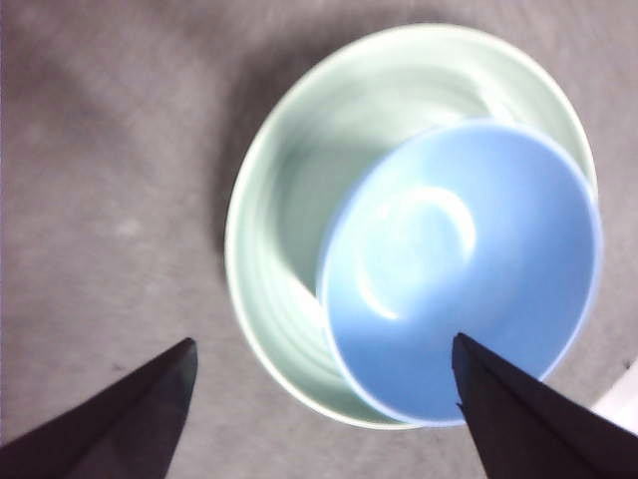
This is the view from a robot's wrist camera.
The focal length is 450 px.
If you compare the blue bowl at (469, 269) and the green plate at (289, 200), the one nearest the gripper jaws is the green plate.
